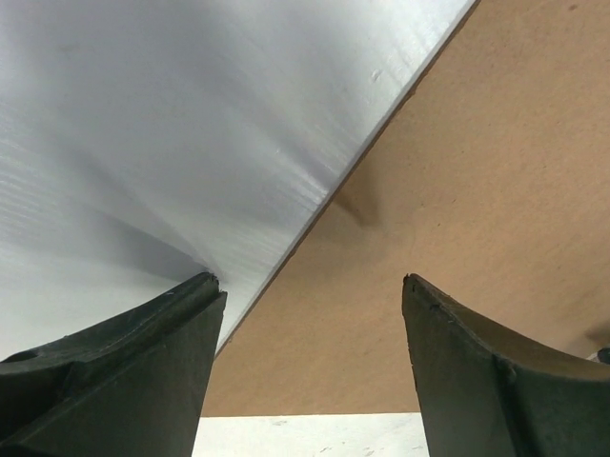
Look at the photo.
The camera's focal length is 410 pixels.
Q1. Which of the spot at column 61, row 182 or the spot at column 363, row 213 is the shorter distance from the camera?
A1. spot at column 61, row 182

Q2. Could you check which is nearer to the camera, the spot at column 371, row 306 or the spot at column 323, row 264?
A2. spot at column 323, row 264

Q3. Now determine: the spot at column 129, row 343 or the spot at column 109, row 248, which is farther from the camera?
A3. spot at column 109, row 248

Q4. In this photo, does the spot at column 270, row 37 lie less than 6.6 centimetres from the point the shot was taken from? Yes or no?
A4. No.

